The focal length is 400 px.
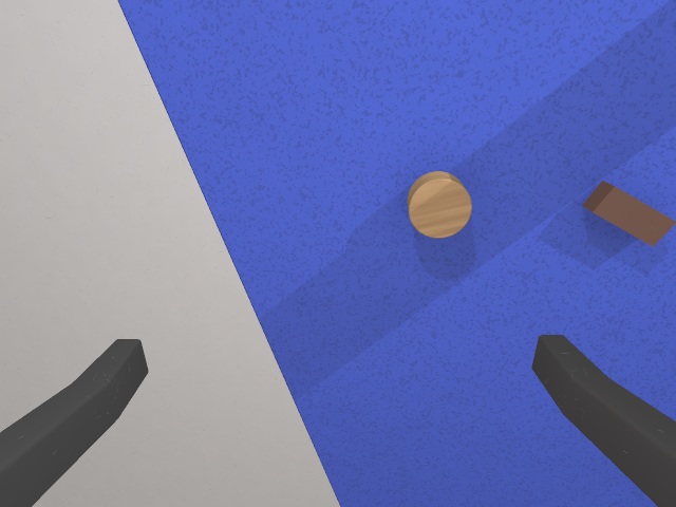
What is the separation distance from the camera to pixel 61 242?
125.9cm

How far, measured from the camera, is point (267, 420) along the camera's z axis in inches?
57.41

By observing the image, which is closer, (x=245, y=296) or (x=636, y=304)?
(x=636, y=304)

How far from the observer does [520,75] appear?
0.25 metres

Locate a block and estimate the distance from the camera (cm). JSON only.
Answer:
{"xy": [628, 213], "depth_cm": 25.9}

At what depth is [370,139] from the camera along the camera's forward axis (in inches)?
10.87

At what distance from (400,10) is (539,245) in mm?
184

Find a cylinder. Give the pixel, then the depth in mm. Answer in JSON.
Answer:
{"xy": [438, 205], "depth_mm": 263}

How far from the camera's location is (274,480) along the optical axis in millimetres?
1581

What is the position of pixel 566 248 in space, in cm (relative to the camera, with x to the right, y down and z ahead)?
(16.5, -0.3, 29.0)

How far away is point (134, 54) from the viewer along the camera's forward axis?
100.9 centimetres

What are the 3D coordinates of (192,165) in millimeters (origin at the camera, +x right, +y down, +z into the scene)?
(-108, -65, 299)

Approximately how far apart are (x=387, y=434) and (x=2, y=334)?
1.65 metres

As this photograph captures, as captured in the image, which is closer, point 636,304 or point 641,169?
point 641,169

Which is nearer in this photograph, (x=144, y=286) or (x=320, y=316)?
(x=320, y=316)

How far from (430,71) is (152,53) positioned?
0.18 metres

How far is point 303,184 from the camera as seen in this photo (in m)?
0.29

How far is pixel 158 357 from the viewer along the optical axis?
4.593 ft

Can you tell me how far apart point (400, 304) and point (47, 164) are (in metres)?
1.25
